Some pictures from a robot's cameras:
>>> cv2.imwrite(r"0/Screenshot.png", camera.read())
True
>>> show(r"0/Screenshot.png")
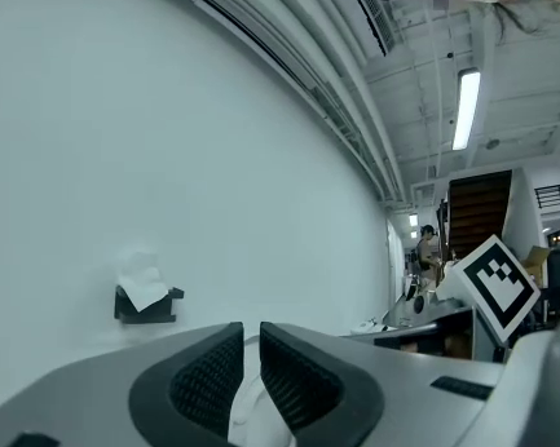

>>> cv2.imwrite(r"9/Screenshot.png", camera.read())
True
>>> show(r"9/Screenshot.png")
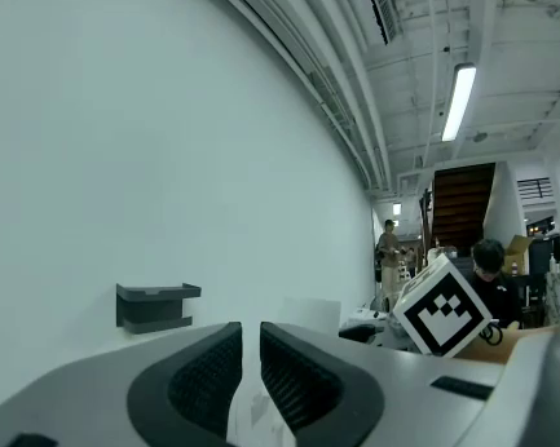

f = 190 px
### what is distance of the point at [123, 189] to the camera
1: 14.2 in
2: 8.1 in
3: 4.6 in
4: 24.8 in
1

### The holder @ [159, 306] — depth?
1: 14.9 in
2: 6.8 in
1

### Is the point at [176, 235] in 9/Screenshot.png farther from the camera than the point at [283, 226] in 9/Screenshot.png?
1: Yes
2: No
2

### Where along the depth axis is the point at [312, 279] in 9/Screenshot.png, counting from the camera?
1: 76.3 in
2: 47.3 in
2

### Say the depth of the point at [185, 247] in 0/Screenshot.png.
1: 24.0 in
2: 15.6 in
1

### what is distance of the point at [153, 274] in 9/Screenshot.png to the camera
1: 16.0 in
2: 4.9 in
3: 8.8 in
1

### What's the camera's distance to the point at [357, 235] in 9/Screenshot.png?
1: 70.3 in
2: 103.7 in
2

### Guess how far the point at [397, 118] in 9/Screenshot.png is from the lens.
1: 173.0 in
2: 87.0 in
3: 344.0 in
2

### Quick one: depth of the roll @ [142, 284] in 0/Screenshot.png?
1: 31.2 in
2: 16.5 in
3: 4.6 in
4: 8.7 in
2

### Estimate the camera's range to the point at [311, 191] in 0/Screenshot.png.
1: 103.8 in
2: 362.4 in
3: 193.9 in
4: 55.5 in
4

